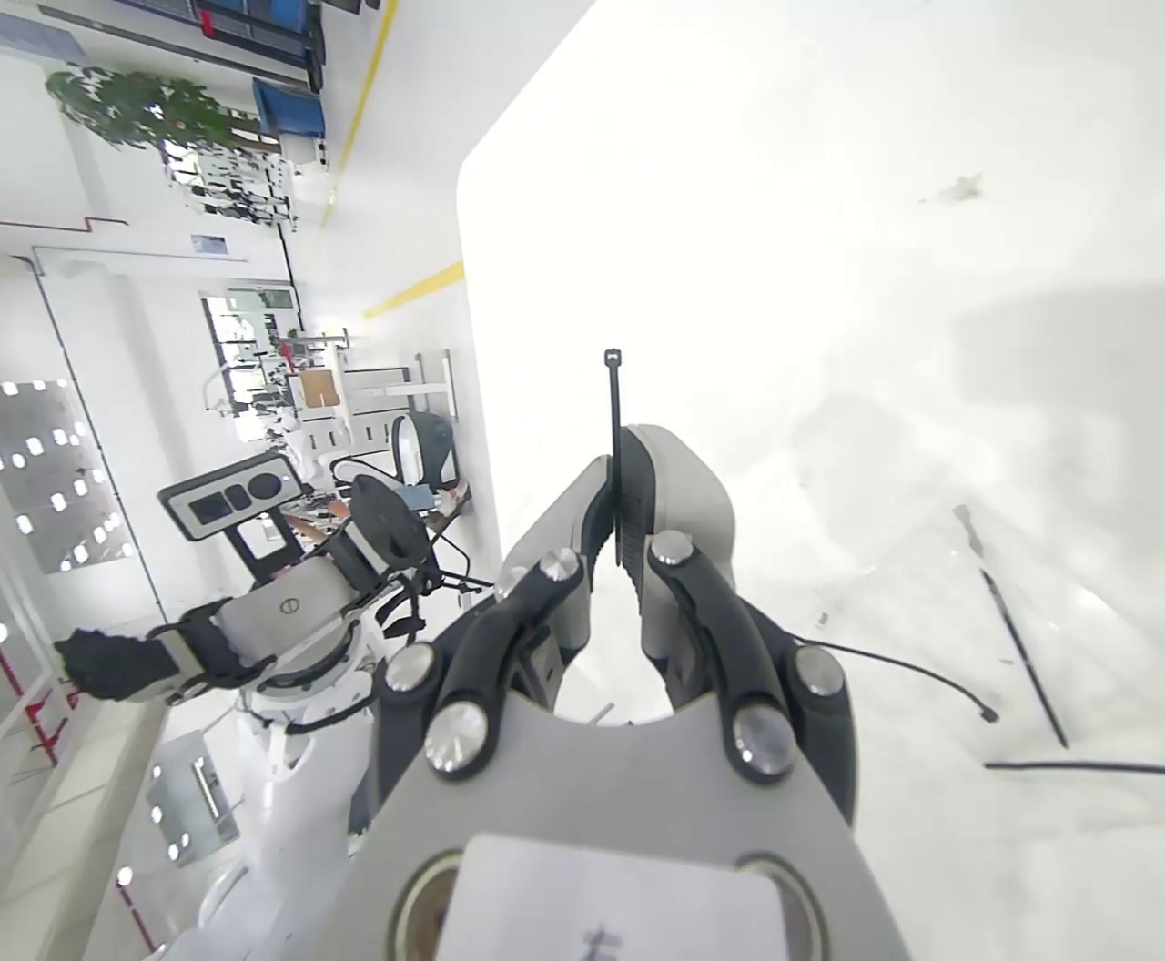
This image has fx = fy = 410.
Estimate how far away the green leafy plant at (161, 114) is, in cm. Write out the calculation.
Actual size ≈ 57.6 cm
Endpoints: (158, 147), (165, 78)
Size in pixels = √((165 − 158)² + (147 − 78)²) = 69 px
Depth = focal length × actual size / size in pixels = 410 × 57.6 / 69 = 342.3 cm
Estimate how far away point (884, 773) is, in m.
0.209
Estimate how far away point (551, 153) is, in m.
0.353
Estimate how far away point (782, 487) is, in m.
0.229
